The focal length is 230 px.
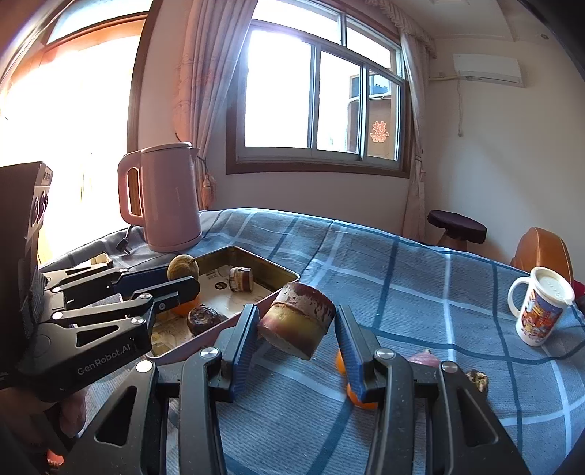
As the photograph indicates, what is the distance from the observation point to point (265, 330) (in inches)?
4.19

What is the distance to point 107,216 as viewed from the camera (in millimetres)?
886

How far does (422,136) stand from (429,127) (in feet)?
0.90

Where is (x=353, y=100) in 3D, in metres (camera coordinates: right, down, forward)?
(0.483, -1.250, 1.507)

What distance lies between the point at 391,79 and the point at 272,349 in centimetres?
239.6

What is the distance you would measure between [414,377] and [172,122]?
125.7 centimetres

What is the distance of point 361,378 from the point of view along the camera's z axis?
2.65 inches

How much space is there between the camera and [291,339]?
0.325 feet

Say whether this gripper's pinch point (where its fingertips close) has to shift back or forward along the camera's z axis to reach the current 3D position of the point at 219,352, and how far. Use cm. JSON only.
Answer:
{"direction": "back", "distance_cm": 5.2}

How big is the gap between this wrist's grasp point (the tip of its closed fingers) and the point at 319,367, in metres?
0.11

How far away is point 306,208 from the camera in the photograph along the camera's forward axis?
1.52 metres

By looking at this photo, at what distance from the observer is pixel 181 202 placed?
42.6 centimetres

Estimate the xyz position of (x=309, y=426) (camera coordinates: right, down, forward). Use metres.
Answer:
(0.012, 0.142, 0.141)

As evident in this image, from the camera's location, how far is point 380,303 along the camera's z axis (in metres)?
0.30

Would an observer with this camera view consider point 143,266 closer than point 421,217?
Yes

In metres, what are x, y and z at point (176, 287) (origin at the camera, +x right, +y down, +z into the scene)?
(-0.082, 0.025, 0.139)

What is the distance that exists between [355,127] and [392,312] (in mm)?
1783

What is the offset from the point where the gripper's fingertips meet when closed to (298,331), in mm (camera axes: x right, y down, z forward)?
(1, 1, -28)

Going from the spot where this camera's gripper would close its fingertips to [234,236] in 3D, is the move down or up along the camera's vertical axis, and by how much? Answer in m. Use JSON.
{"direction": "up", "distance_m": 0.070}

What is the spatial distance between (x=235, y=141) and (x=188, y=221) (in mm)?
850

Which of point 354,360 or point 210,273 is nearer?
point 354,360

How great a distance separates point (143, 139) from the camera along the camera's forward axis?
0.83 metres

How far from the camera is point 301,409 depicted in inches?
6.16

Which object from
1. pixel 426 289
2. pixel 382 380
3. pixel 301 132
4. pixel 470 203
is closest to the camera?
pixel 382 380

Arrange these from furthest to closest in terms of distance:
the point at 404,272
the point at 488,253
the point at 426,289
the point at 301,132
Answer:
the point at 488,253
the point at 301,132
the point at 404,272
the point at 426,289

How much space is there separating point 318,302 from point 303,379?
12.2 centimetres

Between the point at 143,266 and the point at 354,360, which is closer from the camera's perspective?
the point at 354,360
